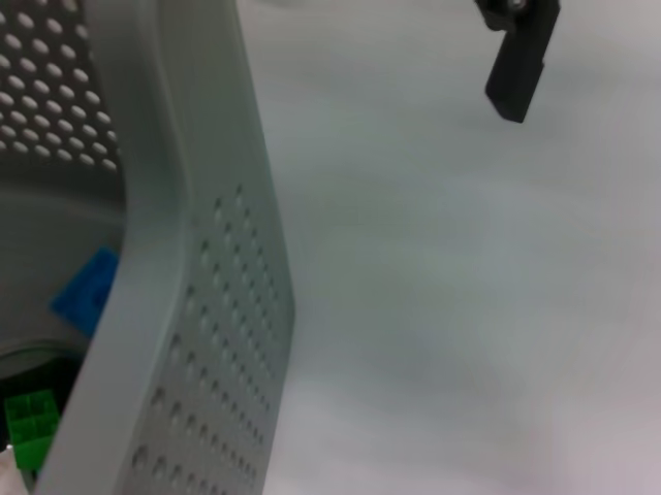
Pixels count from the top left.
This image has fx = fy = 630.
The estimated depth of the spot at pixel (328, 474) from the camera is 8.9 inches.
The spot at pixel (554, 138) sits 11.3 inches from the camera.
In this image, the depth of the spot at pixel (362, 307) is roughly 10.0 inches.
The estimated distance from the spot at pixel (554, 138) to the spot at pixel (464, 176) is 1.8 inches.
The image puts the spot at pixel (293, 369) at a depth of 9.6 inches.
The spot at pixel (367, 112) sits 11.9 inches from the camera.
